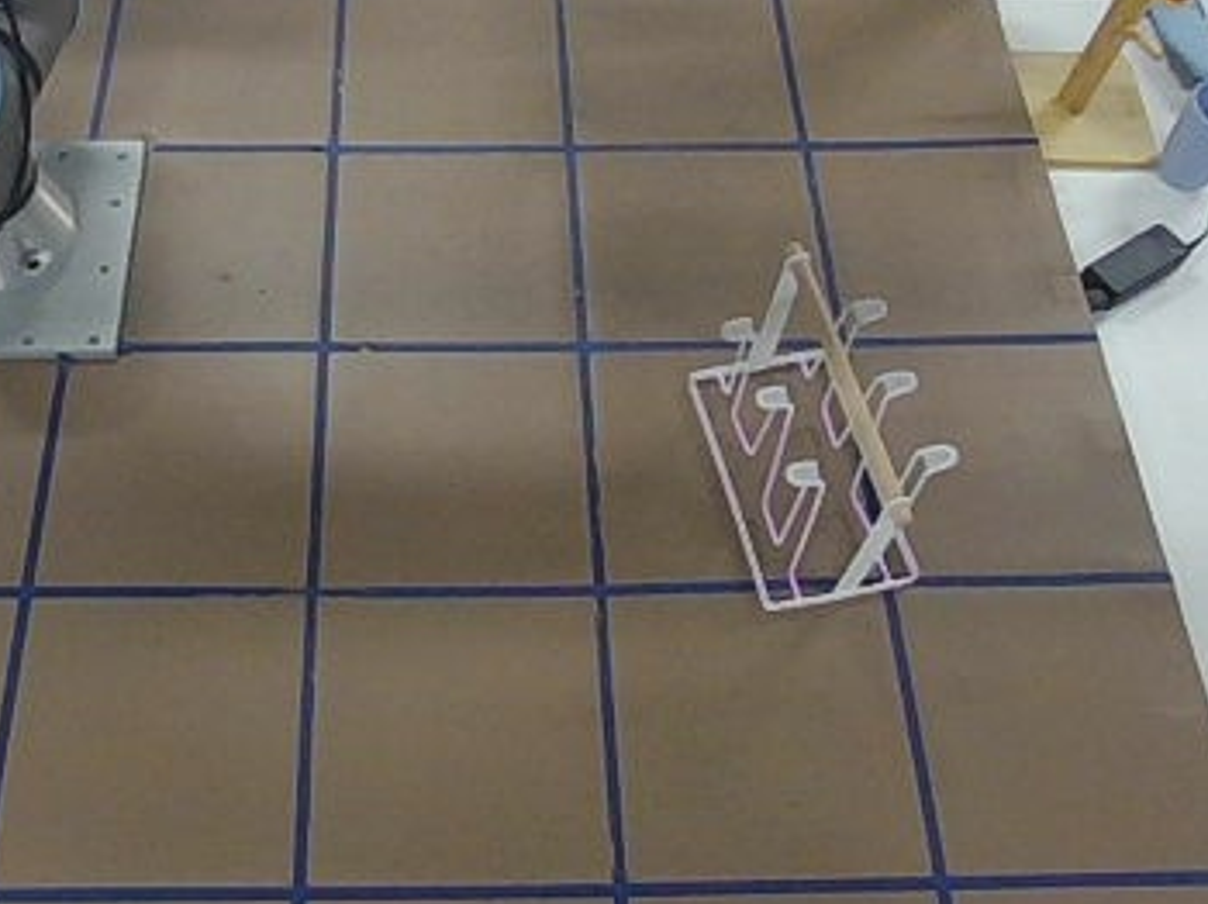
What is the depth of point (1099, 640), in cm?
103.4
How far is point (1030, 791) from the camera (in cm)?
97.6
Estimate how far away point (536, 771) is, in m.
0.99
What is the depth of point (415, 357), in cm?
117.7
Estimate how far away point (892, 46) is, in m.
1.36
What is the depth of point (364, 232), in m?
1.25
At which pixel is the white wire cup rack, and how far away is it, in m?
(795, 422), 1.140 m
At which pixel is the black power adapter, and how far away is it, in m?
(1106, 277), 1.282 m
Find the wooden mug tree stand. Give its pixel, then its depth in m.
(1088, 101), 1.395 m
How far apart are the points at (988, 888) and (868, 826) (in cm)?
9.3
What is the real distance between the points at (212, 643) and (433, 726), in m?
0.19
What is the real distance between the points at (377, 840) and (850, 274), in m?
0.68
